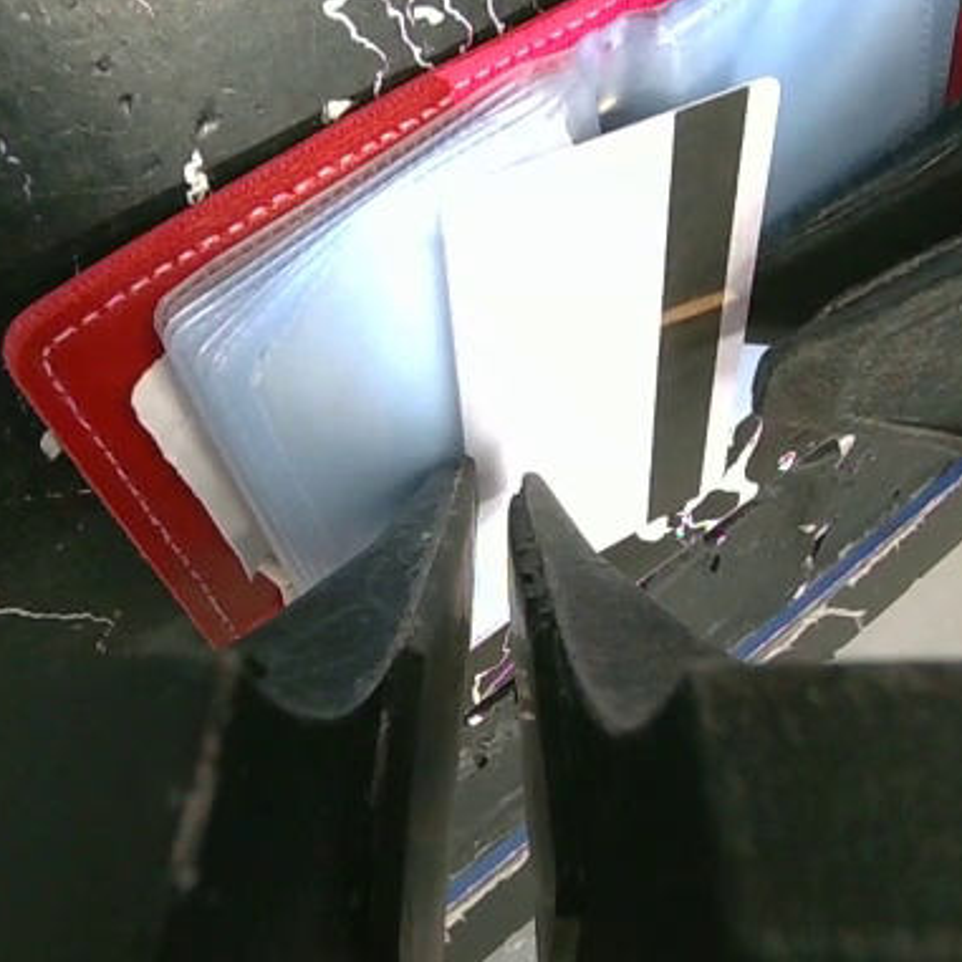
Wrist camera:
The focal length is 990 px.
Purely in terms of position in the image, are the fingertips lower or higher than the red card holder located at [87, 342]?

Lower.

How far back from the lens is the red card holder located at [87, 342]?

4 inches.

